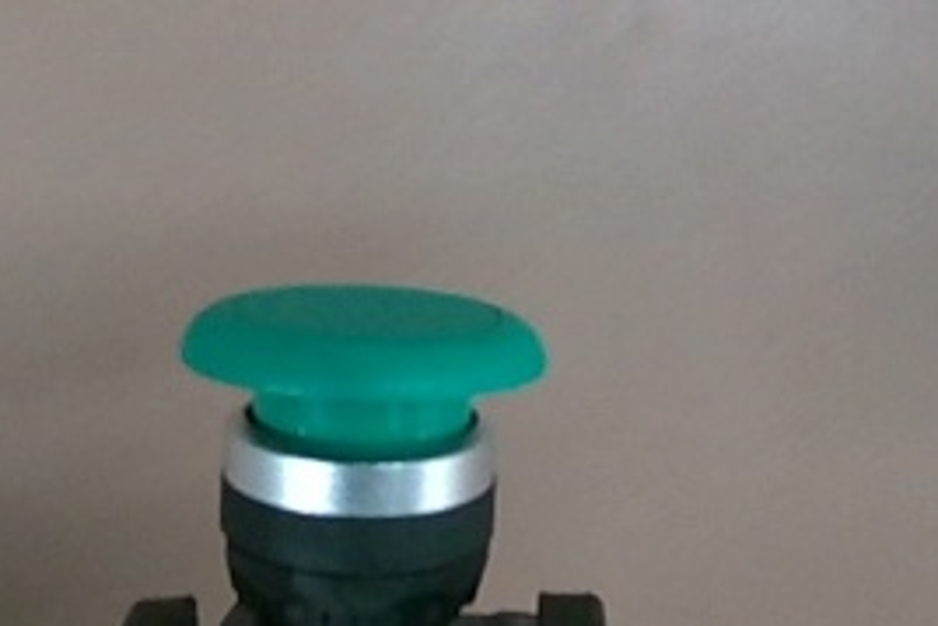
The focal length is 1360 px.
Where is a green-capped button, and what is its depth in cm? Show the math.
Location: (355, 368)
Edges: (201, 372), (540, 372)
Size in the image = 540 - 201 = 339 px
True size ≈ 3.6 cm
Depth = focal length × true size / size in the image = 1360 × 3.6 / 339 = 14.4 cm
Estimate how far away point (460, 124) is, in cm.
35.8
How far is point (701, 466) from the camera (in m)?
0.366
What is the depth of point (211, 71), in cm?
35.3
